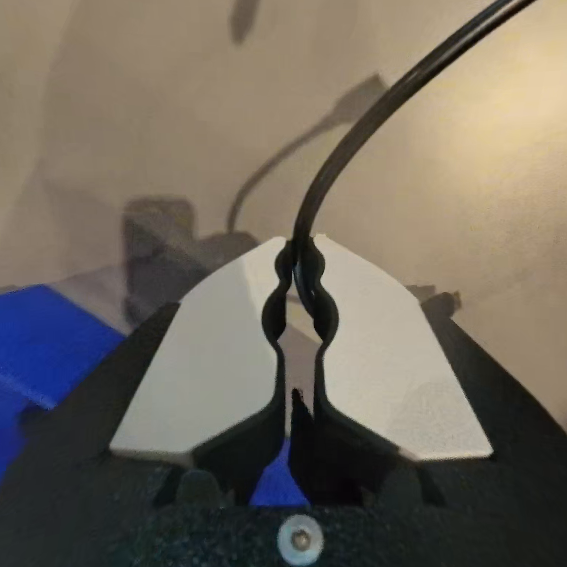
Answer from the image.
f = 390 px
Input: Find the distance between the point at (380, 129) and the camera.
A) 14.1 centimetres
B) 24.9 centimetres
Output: B
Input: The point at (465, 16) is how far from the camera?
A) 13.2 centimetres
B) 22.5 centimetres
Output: B
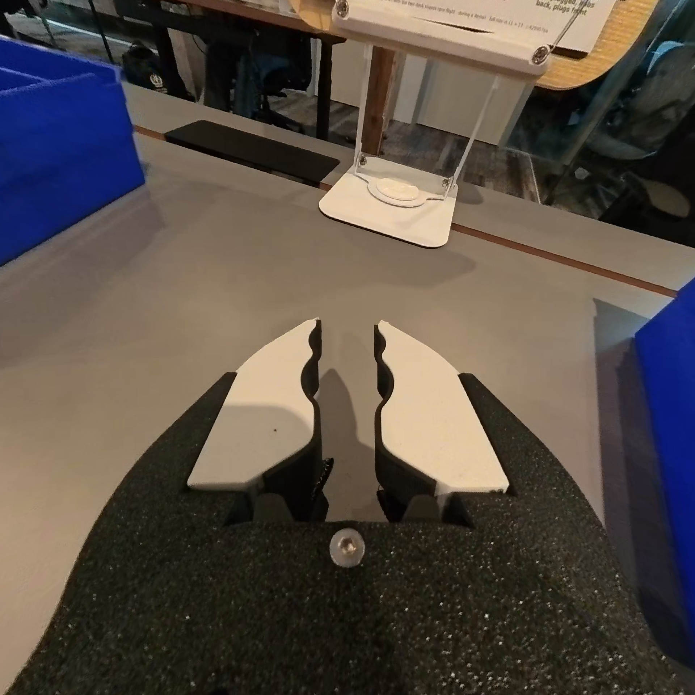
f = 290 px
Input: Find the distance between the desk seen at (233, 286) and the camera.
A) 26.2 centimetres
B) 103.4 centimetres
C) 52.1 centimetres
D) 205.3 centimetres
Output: A
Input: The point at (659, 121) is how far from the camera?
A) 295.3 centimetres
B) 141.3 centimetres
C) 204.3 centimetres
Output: C
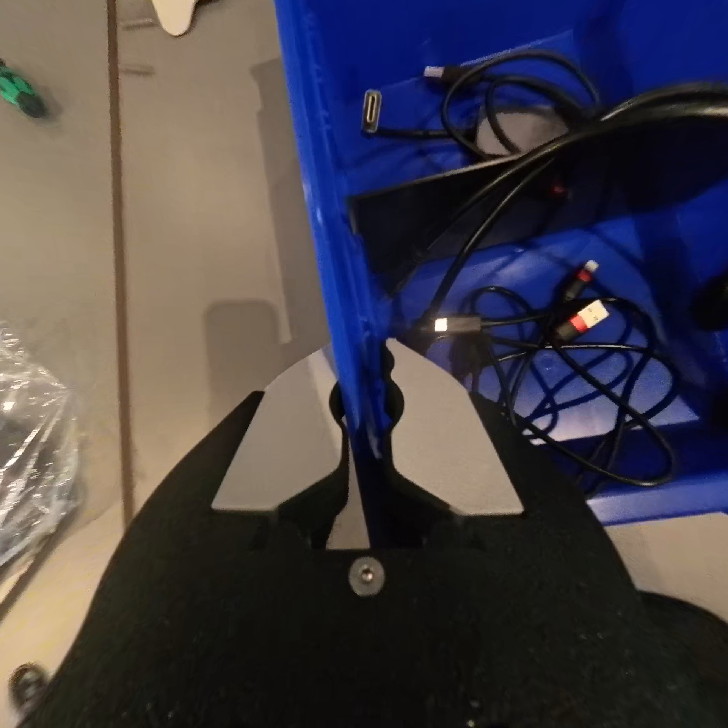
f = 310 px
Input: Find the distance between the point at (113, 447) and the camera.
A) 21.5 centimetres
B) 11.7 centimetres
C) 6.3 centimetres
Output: A
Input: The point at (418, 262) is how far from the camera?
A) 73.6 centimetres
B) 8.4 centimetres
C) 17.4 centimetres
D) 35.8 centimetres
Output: C
